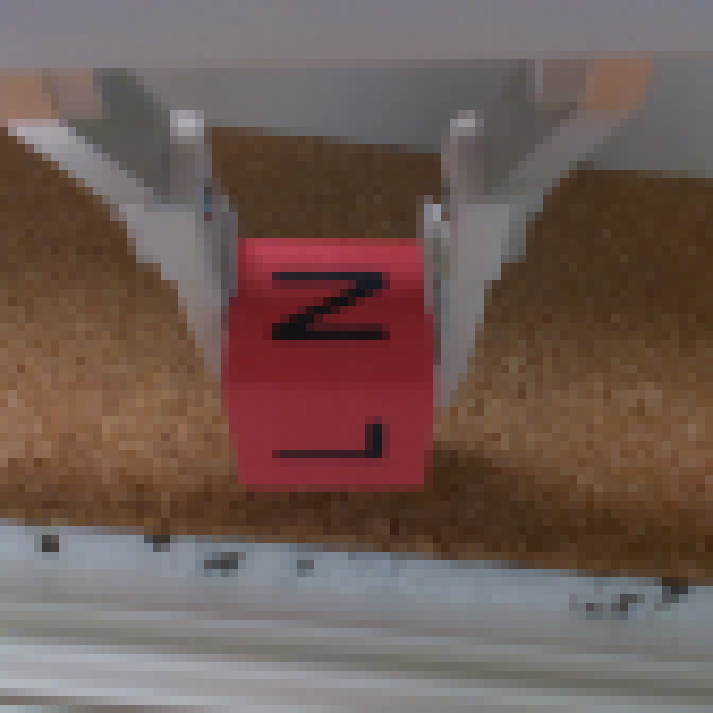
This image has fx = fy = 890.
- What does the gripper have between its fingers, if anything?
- The gripper has a red block with black letters on it between its fingers.
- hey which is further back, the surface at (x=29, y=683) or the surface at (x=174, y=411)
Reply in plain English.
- Looking at the surface at (x=29, y=683) and the surface at (x=174, y=411), the one further back is the surface at (x=174, y=411).
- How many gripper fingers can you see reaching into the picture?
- Two gripper fingers can be seen.
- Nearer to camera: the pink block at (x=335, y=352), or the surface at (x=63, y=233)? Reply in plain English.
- Between the pink block at (x=335, y=352) and the surface at (x=63, y=233), the one that comes first in depth is the pink block at (x=335, y=352).
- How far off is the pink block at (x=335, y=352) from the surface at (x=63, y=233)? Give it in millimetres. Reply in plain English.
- A straight line from the surface at (x=63, y=233) to the pink block at (x=335, y=352) would be 176 mm long.
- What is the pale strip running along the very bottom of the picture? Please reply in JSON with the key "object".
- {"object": "a whitish ledge or frame edge with dark marks on it"}
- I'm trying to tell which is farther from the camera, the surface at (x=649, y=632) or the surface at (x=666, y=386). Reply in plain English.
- Depth comparison of the surface at (x=649, y=632) and the surface at (x=666, y=386): the farther is the surface at (x=666, y=386).
